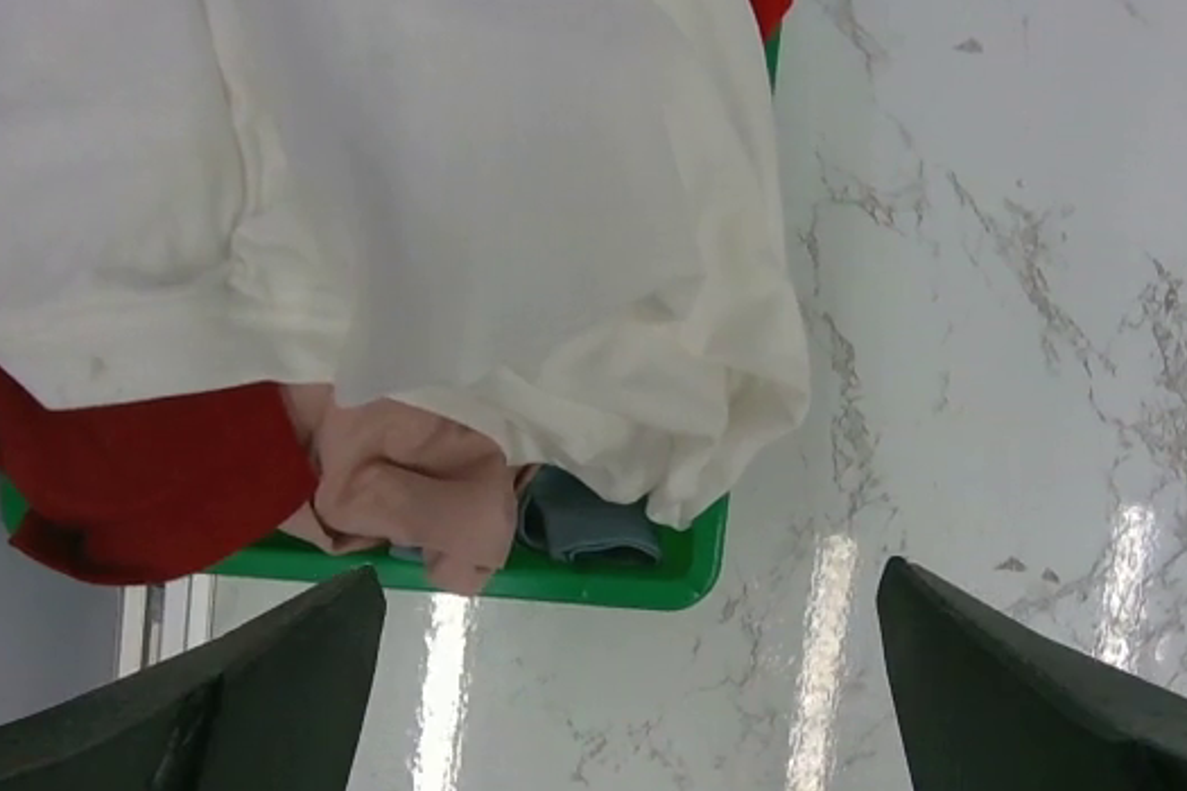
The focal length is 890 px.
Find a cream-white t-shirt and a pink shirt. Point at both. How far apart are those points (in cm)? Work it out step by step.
Cream-white t-shirt: pixel (444, 195), depth ~ 21.5 cm
Pink shirt: pixel (405, 500), depth ~ 29.6 cm
Offset in the image plane ~ 8.3 cm
Depth offset = 29.6 - 21.5 = 8.1 cm
Straight-line distance = sqrt(offset in the image plane**2 + depth offset**2) = sqrt(8.3**2 + 8.1**2) = 11.6 cm
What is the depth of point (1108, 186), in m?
0.39
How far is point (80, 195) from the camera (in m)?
0.24
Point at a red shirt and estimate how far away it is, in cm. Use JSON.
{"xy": [123, 477], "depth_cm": 26.7}
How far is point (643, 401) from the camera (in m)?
0.28
